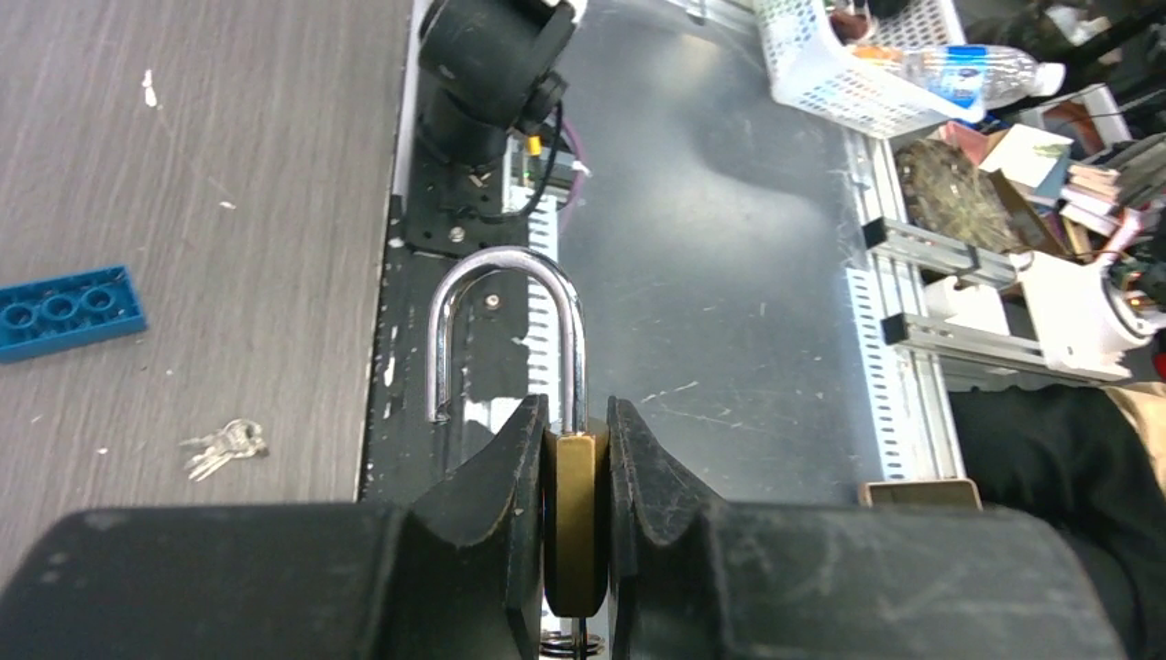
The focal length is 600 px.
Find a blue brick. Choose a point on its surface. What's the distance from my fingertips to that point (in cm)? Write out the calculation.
Where the fingertips would meet: pixel (570, 405), depth ≈ 14.9 cm
Blue brick: pixel (66, 312), depth ≈ 31.0 cm
Ahead = object depth - fingertip depth = 31.0 - 14.9 = 16.1 cm
Right of the fingertips ≈ -26.9 cm
Down from the fingertips ≈ -2.8 cm
Distance = sqrt(ahead^2 + right^2 + down^2) = sqrt(16.1^2 + (-26.9)^2 + (-2.8)^2) = 31.5 cm
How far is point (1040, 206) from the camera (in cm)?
200.4
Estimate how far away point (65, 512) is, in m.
0.292
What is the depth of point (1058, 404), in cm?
72.9
